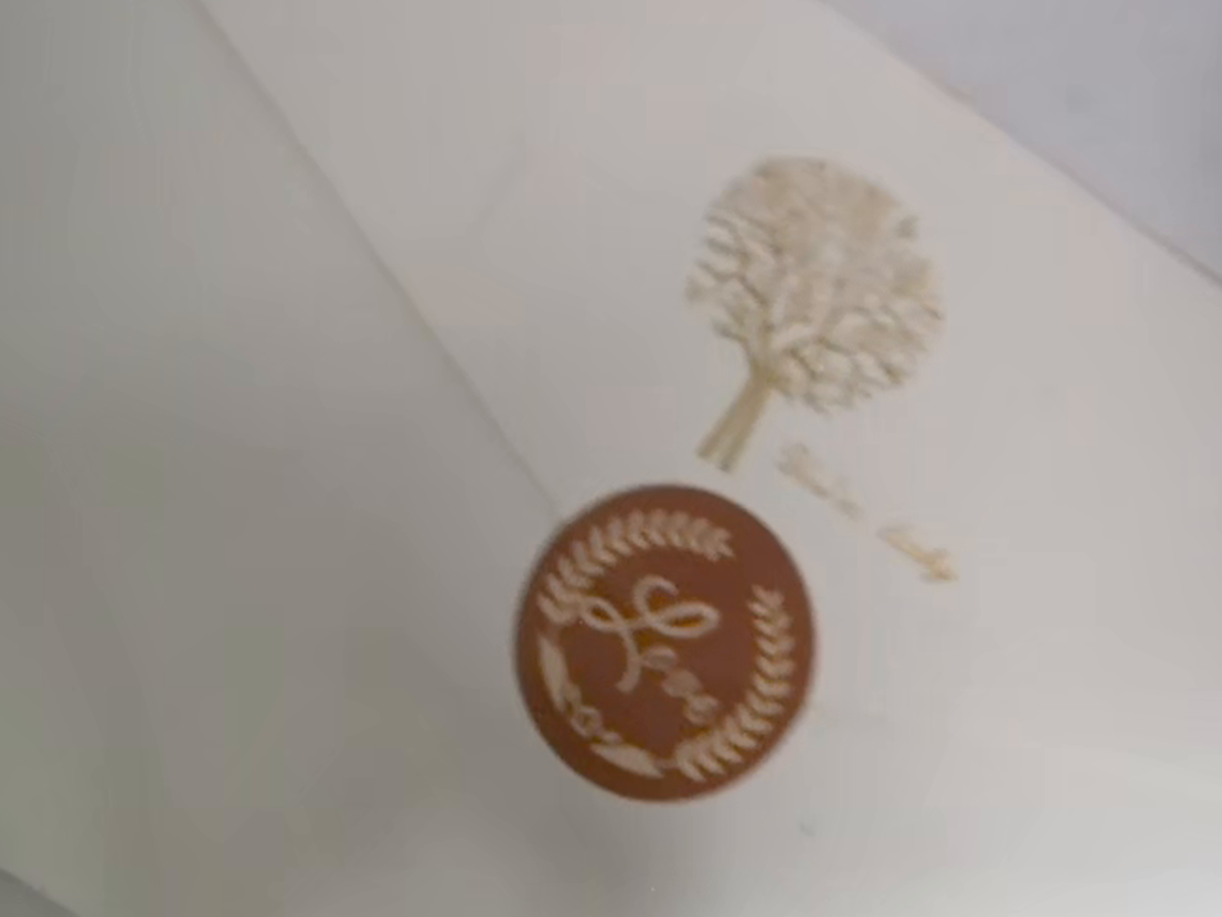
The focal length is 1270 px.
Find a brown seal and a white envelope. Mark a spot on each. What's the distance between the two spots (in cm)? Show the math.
Brown seal: pixel (667, 607), depth ≈ 12.5 cm
White envelope: pixel (102, 334), depth ≈ 12.2 cm
Difference in the image plane ≈ 6.0 cm
Depth difference = 12.5 - 12.2 = 0.3 cm
Total distance = √(difference in the image plane² + depth difference²) = √(6.0² + 0.3²) = 6.0 cm
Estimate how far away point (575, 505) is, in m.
0.124
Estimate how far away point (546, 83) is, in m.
0.119
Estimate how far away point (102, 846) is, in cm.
12.9
